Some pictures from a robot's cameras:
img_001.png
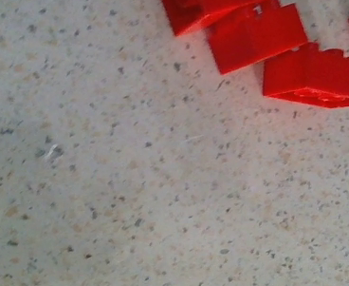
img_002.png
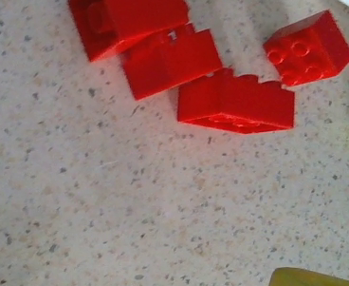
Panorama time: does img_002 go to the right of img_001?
yes
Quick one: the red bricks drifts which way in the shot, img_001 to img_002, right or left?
left
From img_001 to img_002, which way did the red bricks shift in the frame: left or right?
left
